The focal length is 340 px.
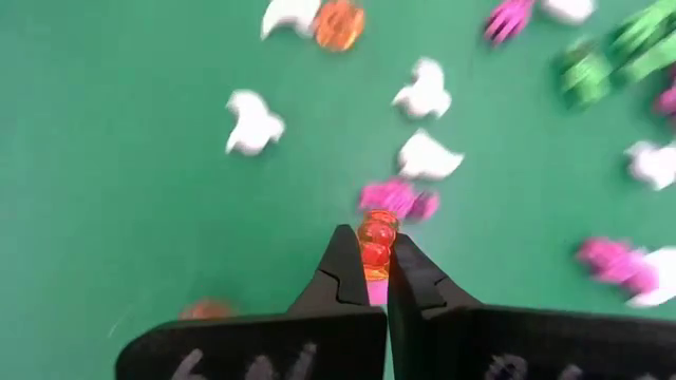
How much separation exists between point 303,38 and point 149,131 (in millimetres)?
91

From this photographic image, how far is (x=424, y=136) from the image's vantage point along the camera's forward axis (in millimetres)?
178

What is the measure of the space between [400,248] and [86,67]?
177 millimetres

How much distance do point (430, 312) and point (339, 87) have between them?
140 millimetres

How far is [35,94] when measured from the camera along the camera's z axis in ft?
0.529

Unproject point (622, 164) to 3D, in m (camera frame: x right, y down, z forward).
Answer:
(0.157, -0.015, 0.189)

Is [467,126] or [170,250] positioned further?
[467,126]

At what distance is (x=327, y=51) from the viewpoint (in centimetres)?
18.2

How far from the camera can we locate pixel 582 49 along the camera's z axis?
0.659ft

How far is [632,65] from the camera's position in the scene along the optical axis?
0.639 feet

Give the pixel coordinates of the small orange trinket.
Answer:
[374,234]

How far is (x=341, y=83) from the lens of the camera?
0.179m

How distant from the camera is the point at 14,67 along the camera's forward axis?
163 millimetres

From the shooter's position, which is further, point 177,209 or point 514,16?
point 514,16

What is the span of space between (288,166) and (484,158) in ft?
0.333

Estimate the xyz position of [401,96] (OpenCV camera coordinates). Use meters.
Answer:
(0.032, -0.050, 0.180)

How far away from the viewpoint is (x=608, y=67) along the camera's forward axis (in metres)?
0.201
